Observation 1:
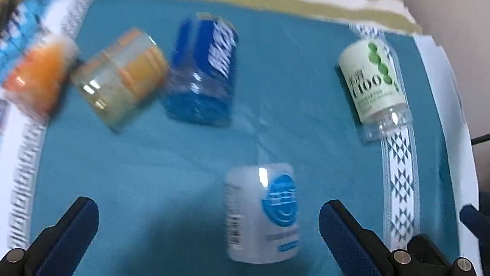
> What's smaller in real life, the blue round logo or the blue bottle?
the blue round logo
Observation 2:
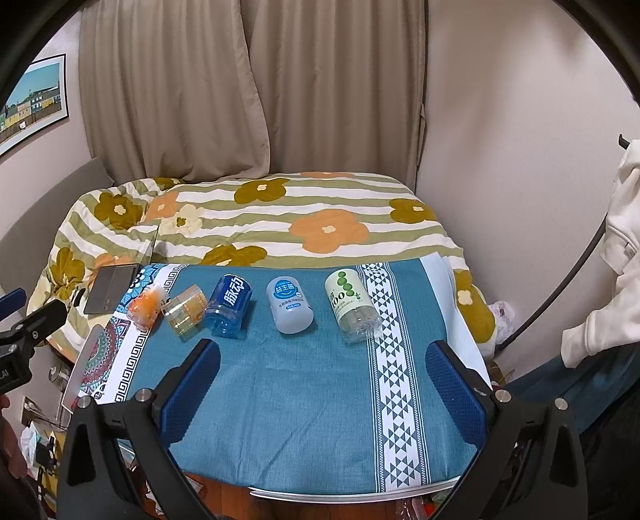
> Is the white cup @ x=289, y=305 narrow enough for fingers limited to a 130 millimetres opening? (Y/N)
Y
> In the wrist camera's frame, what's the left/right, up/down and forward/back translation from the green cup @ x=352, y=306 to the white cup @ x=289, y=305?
92 millimetres to the left, 1 millimetre up, 3 millimetres forward
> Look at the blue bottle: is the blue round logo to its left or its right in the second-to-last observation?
right
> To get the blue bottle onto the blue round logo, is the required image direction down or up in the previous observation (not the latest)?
down
